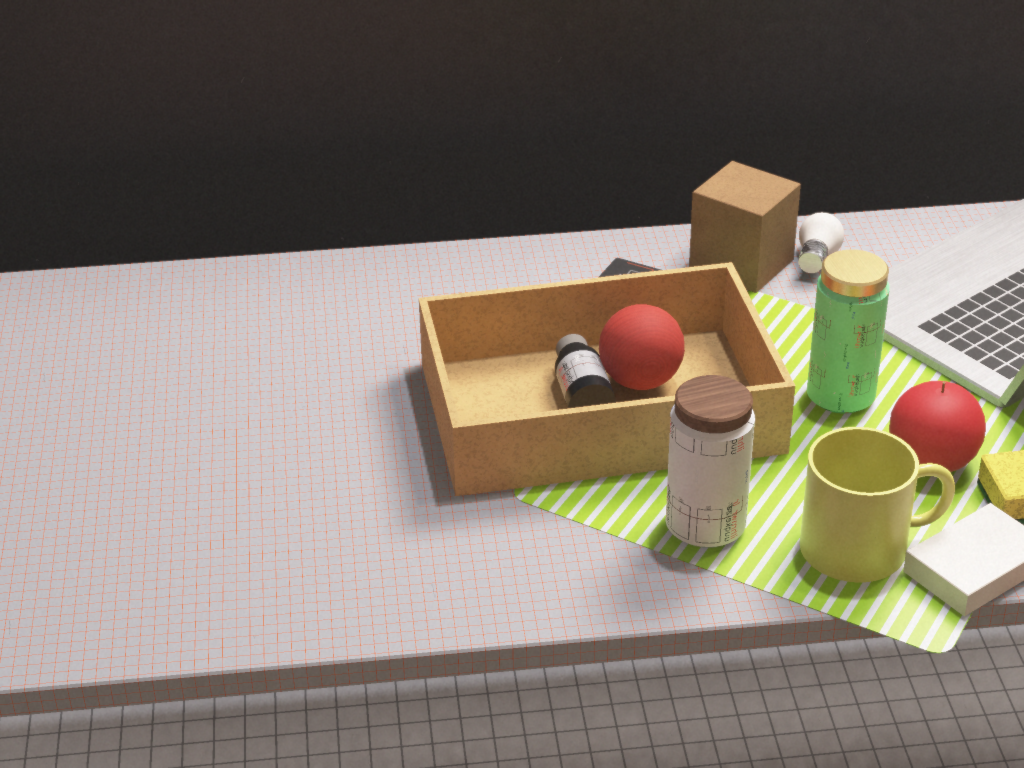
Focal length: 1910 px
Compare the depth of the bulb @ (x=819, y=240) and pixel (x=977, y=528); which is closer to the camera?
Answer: pixel (x=977, y=528)
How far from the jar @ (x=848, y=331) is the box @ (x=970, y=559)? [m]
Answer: about 0.24 m
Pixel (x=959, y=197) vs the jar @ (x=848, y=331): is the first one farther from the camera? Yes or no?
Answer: yes
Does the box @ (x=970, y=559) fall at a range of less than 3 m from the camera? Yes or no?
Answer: yes
